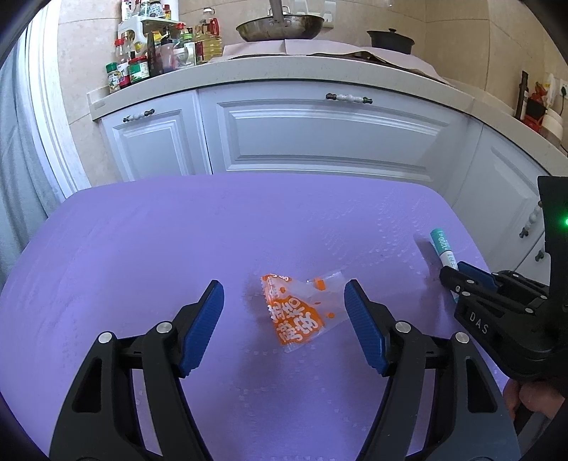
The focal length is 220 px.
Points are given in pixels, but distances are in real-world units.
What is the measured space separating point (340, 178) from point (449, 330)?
0.787ft

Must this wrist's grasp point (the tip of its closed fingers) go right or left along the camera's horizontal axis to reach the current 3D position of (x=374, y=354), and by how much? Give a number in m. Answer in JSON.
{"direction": "right", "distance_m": 0.035}

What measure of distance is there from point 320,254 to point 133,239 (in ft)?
0.706

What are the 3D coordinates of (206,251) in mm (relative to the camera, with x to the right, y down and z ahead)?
(-77, 22, 205)

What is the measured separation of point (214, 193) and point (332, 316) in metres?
0.211

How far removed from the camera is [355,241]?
213mm

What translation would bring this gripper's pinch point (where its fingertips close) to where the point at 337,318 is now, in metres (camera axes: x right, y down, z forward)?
(0.040, 0.033, 0.025)

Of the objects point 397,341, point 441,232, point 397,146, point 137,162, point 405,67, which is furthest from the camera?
point 137,162

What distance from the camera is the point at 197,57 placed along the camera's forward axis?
0.578 m

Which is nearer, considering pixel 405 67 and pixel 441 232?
pixel 441 232

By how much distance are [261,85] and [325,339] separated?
537 millimetres

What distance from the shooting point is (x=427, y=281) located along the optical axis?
174 mm

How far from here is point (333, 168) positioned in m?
0.612

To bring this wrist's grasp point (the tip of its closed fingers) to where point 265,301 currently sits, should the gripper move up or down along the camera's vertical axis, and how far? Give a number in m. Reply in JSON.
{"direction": "down", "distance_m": 0.022}

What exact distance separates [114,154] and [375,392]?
0.877 meters

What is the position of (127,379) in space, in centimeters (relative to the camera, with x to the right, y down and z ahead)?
(-6.2, 5.9, 5.3)

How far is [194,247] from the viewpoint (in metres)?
0.210

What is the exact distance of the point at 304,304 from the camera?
16.0 centimetres

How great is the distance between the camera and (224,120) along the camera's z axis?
1.714 ft

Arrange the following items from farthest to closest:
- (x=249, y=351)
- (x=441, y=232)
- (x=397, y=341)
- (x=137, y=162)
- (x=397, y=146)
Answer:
(x=137, y=162)
(x=397, y=146)
(x=441, y=232)
(x=249, y=351)
(x=397, y=341)

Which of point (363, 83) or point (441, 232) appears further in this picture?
point (363, 83)

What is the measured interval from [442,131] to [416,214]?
47.0 cm

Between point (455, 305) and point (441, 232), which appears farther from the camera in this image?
point (441, 232)

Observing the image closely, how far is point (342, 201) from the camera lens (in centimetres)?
26.1

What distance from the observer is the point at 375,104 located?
1.524 ft

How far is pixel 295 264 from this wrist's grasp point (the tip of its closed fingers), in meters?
0.065

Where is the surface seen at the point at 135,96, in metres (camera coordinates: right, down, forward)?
(-0.429, -0.381, 0.428)
